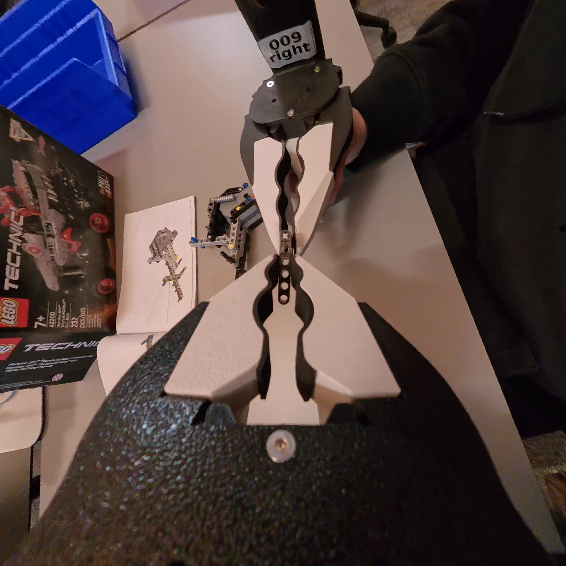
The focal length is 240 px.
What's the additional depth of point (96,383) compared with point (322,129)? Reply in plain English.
The additional distance from the camera to point (96,383), beyond point (322,129), is 6.3 inches.
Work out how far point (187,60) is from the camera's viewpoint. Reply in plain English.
From where the picture was taken, point (187,60) is about 16.0 inches away.
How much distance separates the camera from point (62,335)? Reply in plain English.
The image puts point (62,335) at a depth of 11.0 inches.
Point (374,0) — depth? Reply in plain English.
Point (374,0) sits 47.7 inches from the camera.
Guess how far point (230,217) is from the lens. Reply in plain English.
In camera coordinates, point (230,217) has a depth of 10.8 inches.
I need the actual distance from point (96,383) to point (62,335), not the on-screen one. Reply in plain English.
distance from point (96,383) to point (62,335) is roughly 3.9 inches
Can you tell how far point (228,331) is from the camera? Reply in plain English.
The camera sees point (228,331) at a depth of 3.3 inches.
